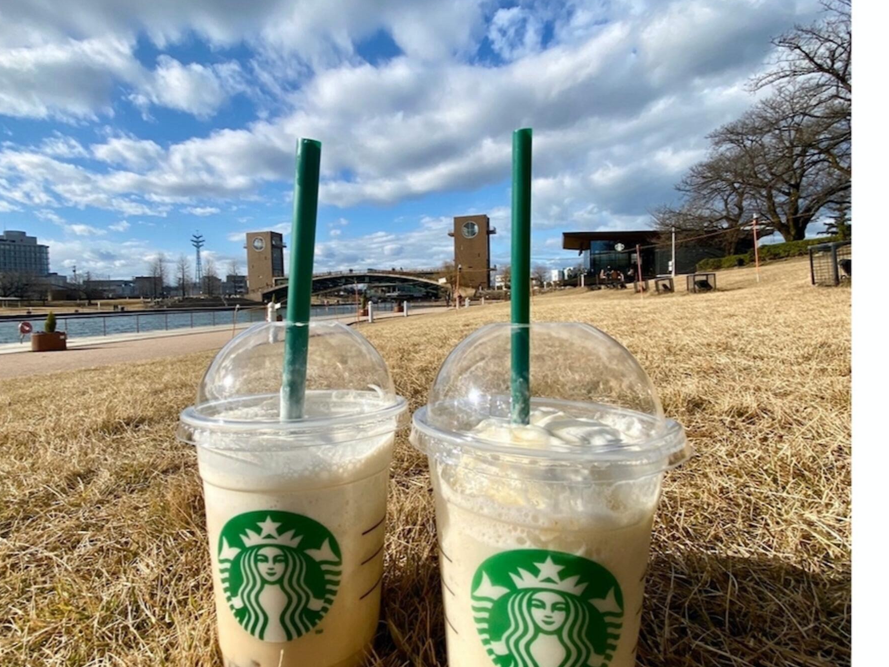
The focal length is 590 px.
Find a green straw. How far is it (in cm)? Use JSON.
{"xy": [520, 275], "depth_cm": 22.0}
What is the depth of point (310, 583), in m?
0.214
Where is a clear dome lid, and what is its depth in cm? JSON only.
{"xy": [561, 406], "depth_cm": 23.0}
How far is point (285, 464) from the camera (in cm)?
21.3
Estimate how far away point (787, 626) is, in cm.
22.4
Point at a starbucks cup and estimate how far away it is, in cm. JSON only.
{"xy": [544, 534], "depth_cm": 20.0}
